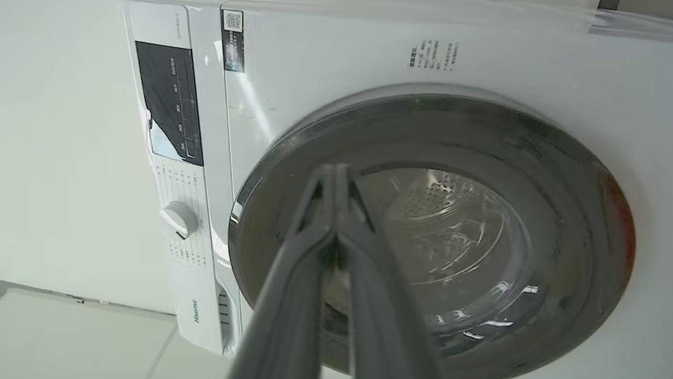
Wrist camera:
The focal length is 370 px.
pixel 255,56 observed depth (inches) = 16
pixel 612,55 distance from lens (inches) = 14
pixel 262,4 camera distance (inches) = 15
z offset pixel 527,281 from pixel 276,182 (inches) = 3
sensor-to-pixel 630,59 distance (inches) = 14
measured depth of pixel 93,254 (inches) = 53
